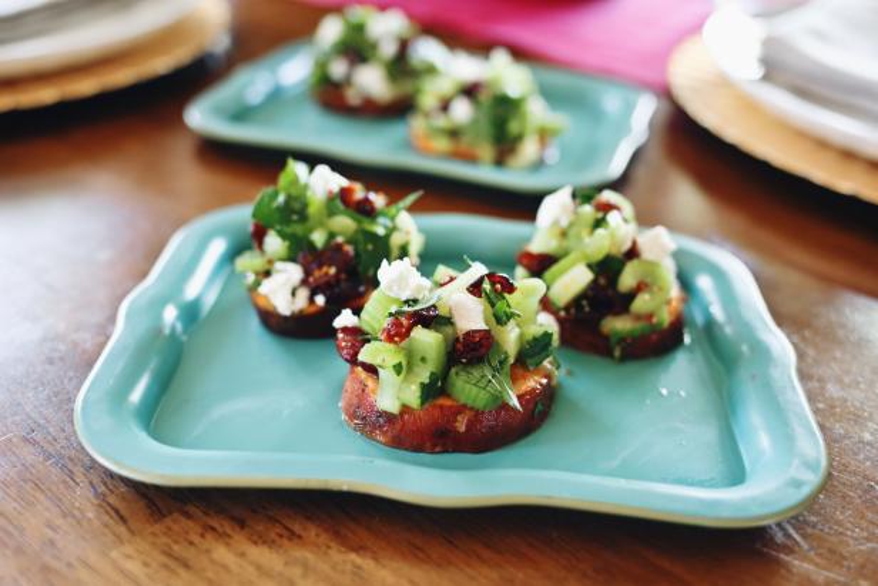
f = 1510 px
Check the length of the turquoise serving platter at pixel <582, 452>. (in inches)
Probably 7.6 in.
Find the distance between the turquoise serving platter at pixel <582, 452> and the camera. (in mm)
Its depth is about 394 mm.
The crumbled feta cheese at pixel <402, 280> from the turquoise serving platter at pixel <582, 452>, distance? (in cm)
Just about 6.5 cm.
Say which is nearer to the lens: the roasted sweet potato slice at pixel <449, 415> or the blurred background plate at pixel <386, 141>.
The roasted sweet potato slice is nearer the lens.
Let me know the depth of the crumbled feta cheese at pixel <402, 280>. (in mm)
Maybe 385 mm.
